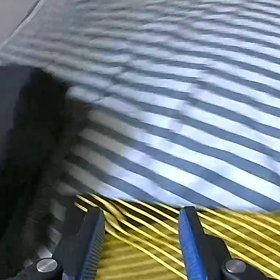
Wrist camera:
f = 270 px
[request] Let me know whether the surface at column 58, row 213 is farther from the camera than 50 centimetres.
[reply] no
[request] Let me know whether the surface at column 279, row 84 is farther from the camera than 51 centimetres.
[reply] no
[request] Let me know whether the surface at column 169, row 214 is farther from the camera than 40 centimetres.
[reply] no
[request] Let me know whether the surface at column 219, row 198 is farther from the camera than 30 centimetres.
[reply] no
